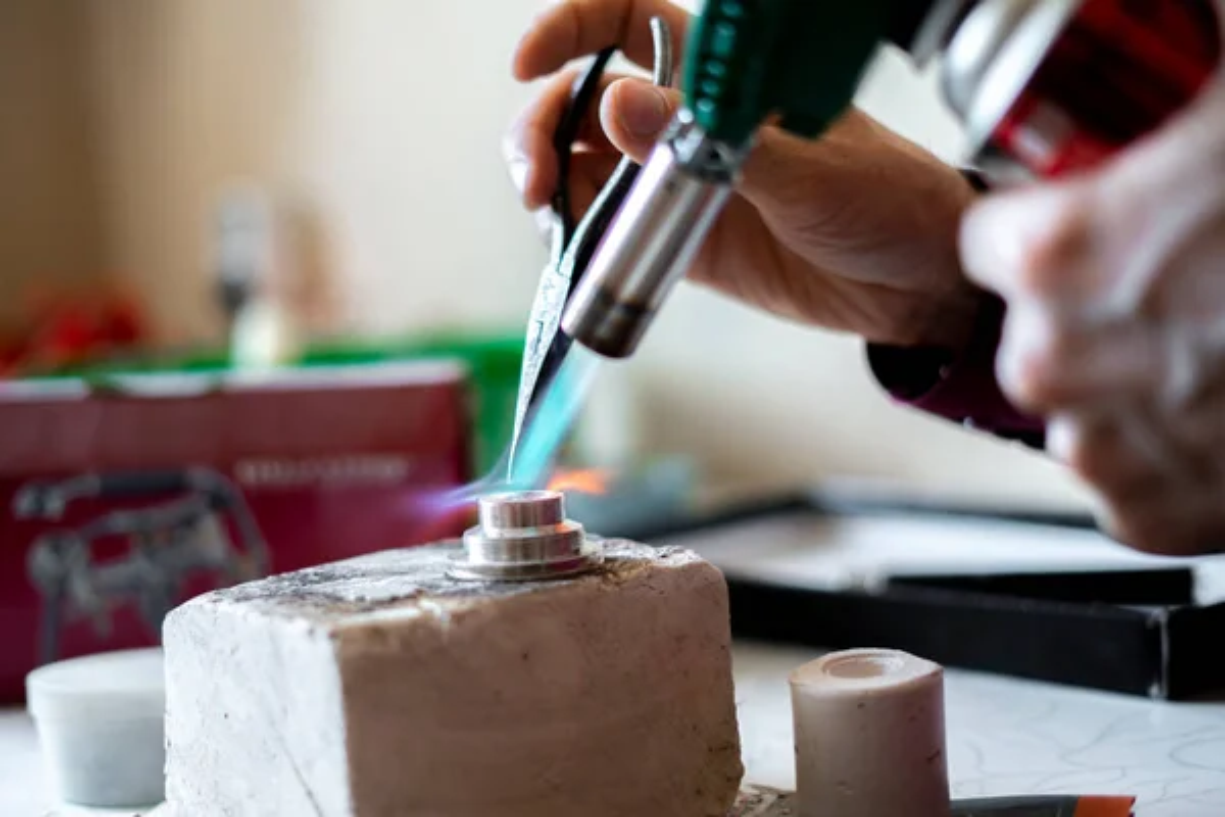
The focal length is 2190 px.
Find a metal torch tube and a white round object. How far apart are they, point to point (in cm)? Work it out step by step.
Metal torch tube: at (652, 242), depth ≈ 58.9 cm
White round object: at (103, 728), depth ≈ 71.0 cm
Offset across the image ≈ 23.0 cm
Depth offset = 71.0 - 58.9 = 12.1 cm
Total distance = sqrt(offset across the image^2 + depth offset^2) = sqrt(23.0^2 + 12.1^2) = 26.0 cm
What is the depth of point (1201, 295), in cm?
51.6
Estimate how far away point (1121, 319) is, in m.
0.52
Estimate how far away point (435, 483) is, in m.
0.89
